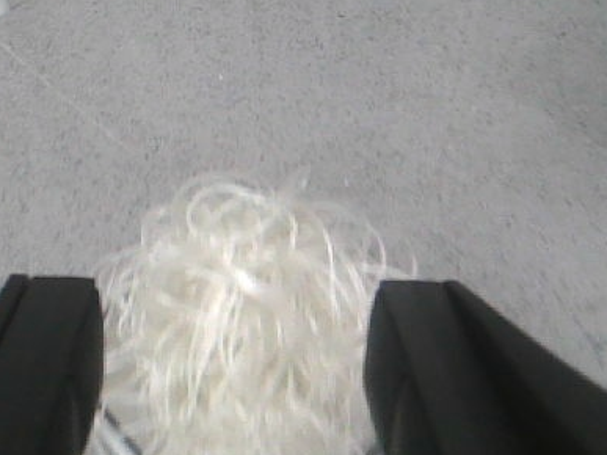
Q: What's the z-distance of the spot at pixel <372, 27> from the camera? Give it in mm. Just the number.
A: 572
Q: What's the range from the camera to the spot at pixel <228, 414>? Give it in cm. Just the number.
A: 35.6
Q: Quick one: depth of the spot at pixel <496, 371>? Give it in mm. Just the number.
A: 95
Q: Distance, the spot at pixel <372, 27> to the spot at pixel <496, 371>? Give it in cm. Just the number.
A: 50.6
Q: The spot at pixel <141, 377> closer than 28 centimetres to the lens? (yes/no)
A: No.
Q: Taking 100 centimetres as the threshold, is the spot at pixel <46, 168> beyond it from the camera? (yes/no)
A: No.
